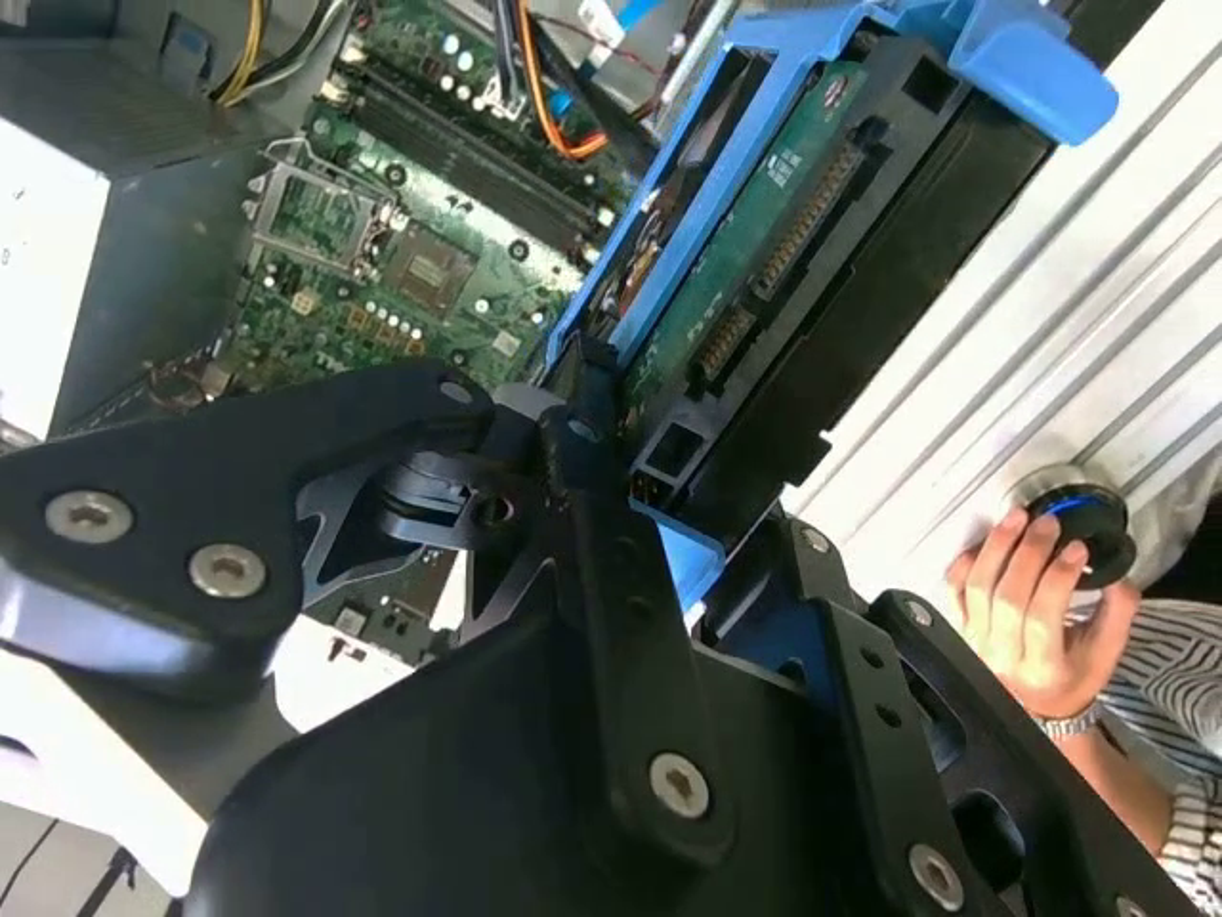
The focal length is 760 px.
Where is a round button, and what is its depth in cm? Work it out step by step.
Position in the image: (1070, 526)
Edge pixels: (1044, 470), (1125, 574)
Apparent size = √((1125 - 1044)² + (574 - 470)²) = 132 px
Physical size ≈ 7.4 cm
Depth = focal length × physical size / apparent size = 760 × 7.4 / 132 = 42.6 cm
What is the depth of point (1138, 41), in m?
0.356
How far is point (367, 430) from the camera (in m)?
0.096
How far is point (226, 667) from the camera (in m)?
0.066
